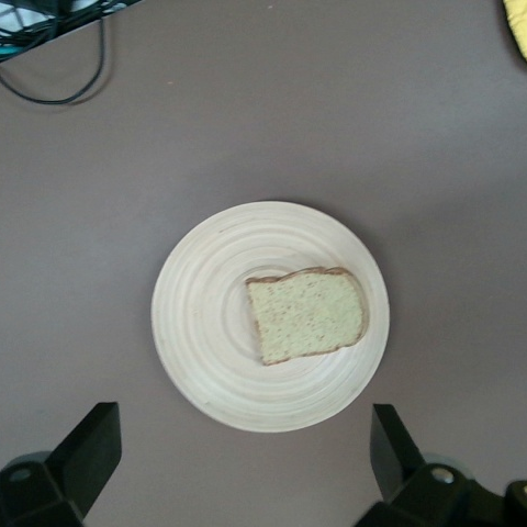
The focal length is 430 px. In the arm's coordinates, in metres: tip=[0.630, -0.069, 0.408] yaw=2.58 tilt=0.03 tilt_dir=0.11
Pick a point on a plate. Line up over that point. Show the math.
Plate: at (206, 340)
Where the gripper would land: (271, 285)
Offset right in the image: about -0.088 m
Offset up in the image: about -0.074 m
Image right, in the arm's axes = (cos(yaw), sin(yaw)) = (cos(2.58), sin(2.58)) = (-0.846, 0.533)
Image up, in the arm's axes = (-sin(yaw), cos(yaw)) = (-0.533, -0.846)
Move = offset right * image right + offset up * image up = -0.088 * (-0.846, 0.533) + (-0.074) * (-0.533, -0.846) = (0.114, 0.016) m
Goal = tip + move = (0.630, -0.069) + (0.114, 0.016) = (0.744, -0.053) m
Distance to move = sqrt(0.114^2 + 0.016^2) = 0.115 m
Lined up before the move (within 0.02 m)? 0.115 >= 0.02, so no
